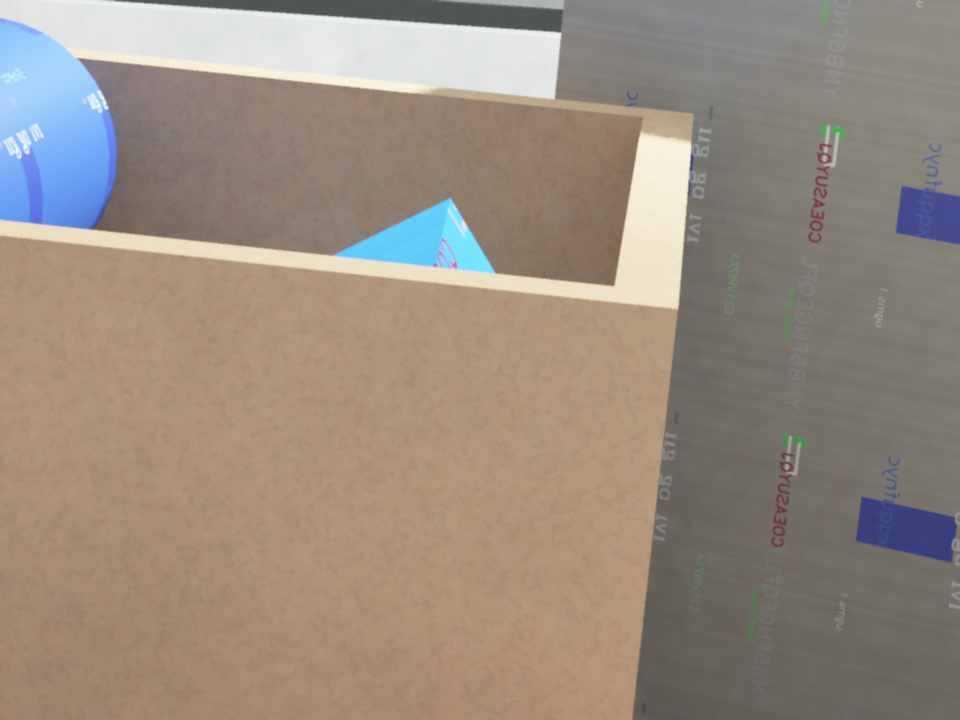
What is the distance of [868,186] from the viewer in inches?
29.65

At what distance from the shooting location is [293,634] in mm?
579

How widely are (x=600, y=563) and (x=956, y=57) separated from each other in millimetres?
218

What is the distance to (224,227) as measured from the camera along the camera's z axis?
2.477 feet

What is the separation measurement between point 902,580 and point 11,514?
0.271m

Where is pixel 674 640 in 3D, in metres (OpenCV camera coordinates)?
(0.050, 0.072, 0.799)

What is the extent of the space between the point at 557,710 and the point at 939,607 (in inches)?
8.34

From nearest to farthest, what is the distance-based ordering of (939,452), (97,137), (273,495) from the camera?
(273,495)
(97,137)
(939,452)

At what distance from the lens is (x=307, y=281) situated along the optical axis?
562mm

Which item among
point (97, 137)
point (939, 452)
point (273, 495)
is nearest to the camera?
point (273, 495)

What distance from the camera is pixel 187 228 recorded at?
2.480 ft

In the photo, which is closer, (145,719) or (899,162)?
(145,719)

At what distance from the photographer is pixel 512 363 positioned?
563mm

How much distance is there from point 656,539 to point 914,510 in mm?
69

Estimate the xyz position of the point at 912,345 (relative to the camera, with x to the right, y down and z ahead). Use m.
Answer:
(0.104, -0.004, 0.756)

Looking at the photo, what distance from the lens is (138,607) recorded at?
0.580 meters

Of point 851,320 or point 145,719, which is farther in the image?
point 851,320

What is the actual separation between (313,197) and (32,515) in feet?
0.628

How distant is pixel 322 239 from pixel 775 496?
130mm

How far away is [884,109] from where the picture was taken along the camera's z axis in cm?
74.8

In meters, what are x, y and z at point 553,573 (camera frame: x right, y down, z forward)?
(0.013, 0.039, 0.572)

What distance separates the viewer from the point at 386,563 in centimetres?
57.4
